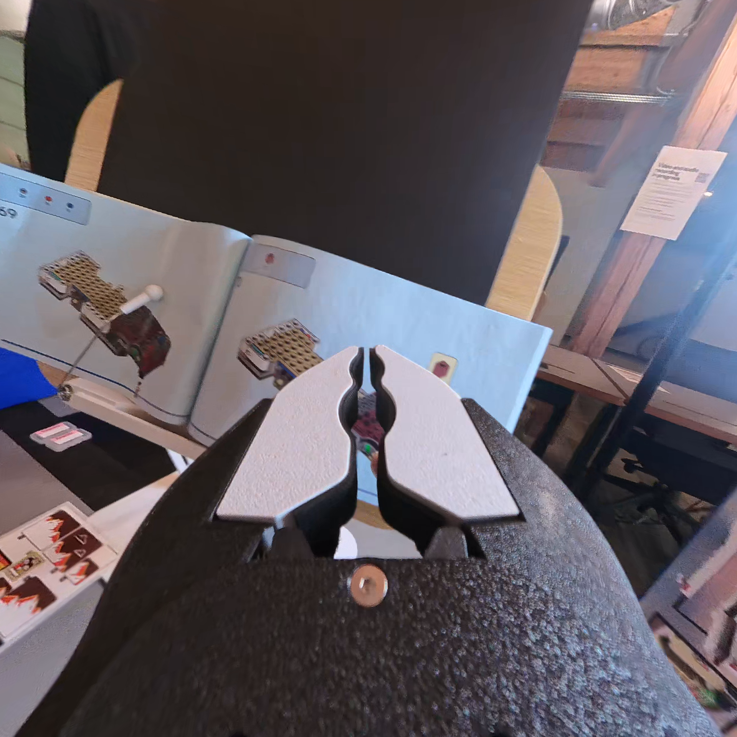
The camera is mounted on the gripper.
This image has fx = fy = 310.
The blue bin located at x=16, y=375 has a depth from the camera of 386 mm.
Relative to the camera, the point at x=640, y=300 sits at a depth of 3131 mm.
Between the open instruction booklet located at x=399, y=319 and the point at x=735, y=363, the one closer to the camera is the open instruction booklet located at x=399, y=319.
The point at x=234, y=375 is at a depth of 180 mm.
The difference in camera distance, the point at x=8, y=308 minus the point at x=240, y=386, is 46 mm.
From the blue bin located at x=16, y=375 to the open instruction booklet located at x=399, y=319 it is 506 mm.
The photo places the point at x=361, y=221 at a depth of 183 mm.
